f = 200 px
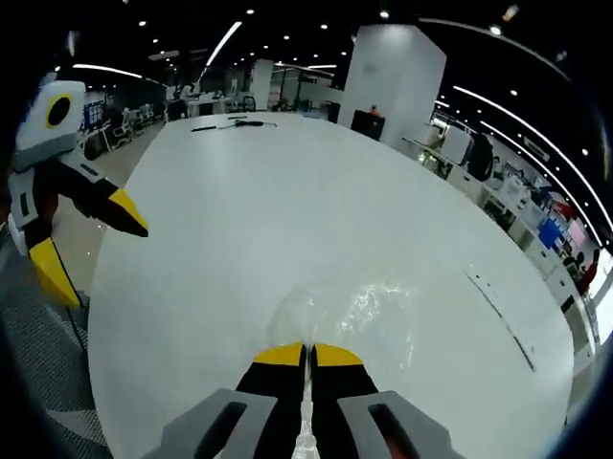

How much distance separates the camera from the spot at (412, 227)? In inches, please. approx. 14.6 in
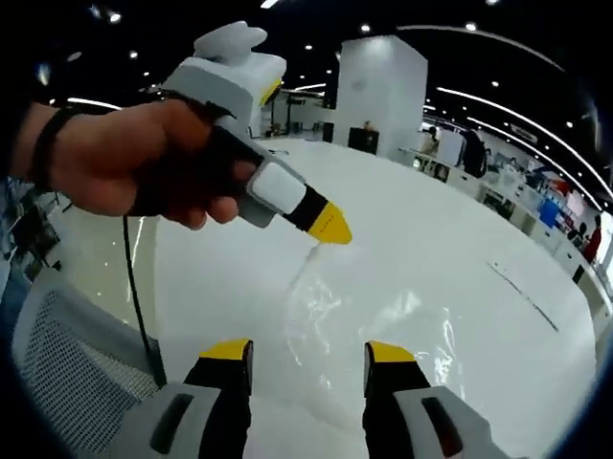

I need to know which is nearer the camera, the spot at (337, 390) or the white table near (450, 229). the spot at (337, 390)
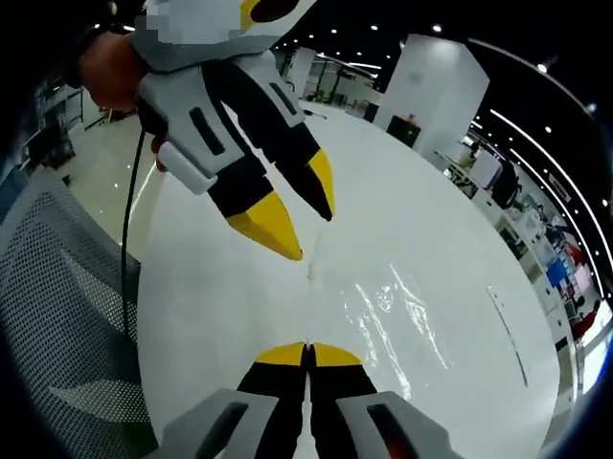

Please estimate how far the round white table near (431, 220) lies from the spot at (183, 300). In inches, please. approx. 20.1 in
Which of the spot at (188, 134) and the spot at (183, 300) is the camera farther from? the spot at (183, 300)
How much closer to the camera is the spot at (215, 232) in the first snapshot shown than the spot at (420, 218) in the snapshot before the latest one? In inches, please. 7.7 in
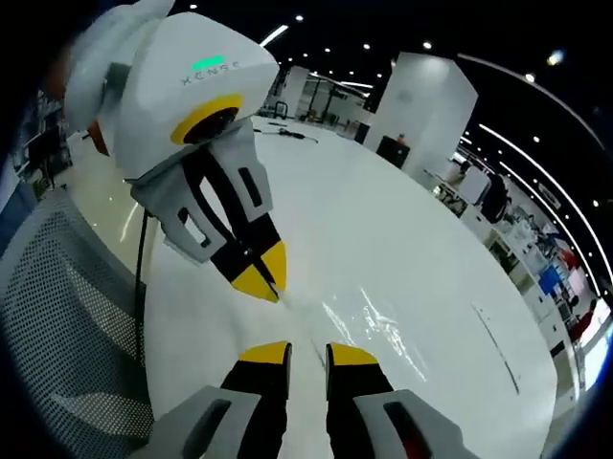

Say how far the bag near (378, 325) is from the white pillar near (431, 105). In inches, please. approx. 105.6 in
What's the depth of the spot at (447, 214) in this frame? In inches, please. approx. 32.1 in
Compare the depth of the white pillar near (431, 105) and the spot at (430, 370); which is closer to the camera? the spot at (430, 370)
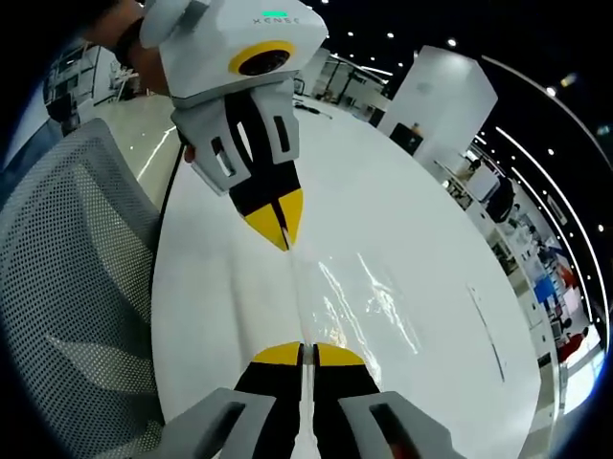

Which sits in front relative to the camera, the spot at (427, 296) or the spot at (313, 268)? the spot at (313, 268)
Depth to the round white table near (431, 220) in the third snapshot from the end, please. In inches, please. approx. 16.8 in
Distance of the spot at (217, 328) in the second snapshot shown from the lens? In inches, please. approx. 7.7 in
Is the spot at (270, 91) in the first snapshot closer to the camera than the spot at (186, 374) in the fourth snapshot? nope
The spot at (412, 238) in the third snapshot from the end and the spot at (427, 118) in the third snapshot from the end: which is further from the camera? the spot at (427, 118) in the third snapshot from the end
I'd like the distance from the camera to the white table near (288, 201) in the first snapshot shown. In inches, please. approx. 14.0 in
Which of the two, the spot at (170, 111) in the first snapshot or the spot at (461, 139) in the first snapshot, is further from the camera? the spot at (170, 111) in the first snapshot
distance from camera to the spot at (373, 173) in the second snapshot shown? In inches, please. approx. 30.4 in
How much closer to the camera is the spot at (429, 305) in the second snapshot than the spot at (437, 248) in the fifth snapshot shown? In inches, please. 7.2 in
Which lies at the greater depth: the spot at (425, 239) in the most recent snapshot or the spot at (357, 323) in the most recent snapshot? the spot at (425, 239) in the most recent snapshot
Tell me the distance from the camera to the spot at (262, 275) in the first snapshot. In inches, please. approx. 8.9 in
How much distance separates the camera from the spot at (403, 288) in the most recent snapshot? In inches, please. approx. 11.4 in
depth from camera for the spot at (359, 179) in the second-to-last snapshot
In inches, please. approx. 26.9 in
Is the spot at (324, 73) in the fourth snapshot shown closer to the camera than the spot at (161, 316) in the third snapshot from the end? nope
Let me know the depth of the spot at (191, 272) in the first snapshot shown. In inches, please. approx. 8.1 in
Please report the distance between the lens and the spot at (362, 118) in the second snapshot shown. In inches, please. approx. 88.4 in
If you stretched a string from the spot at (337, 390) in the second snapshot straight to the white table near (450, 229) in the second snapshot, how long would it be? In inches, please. approx. 18.5 in
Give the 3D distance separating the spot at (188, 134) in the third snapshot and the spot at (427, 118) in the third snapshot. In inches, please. approx. 103.6 in
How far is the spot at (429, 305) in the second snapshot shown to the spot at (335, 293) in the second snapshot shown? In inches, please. approx. 5.4 in
